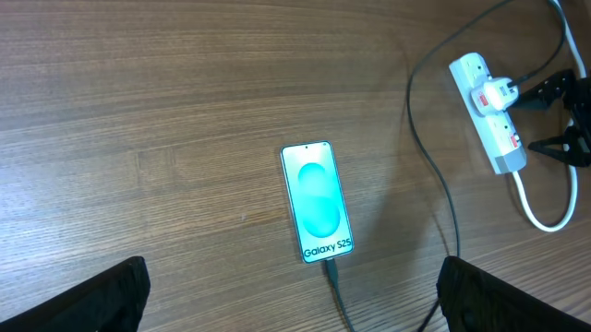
Input: Order pixel column 500, row 248 and pixel column 51, row 198 by distance to the camera: which is closest?
Output: Pixel column 51, row 198.
Input: Pixel column 254, row 29 — depth?
Output: Approx. 40.7 cm.
Input: From this vantage point, how far off is pixel column 189, row 172?
Output: Approx. 34.5 cm.
Input: i need the depth for pixel column 552, row 195
Output: Approx. 53.0 cm.
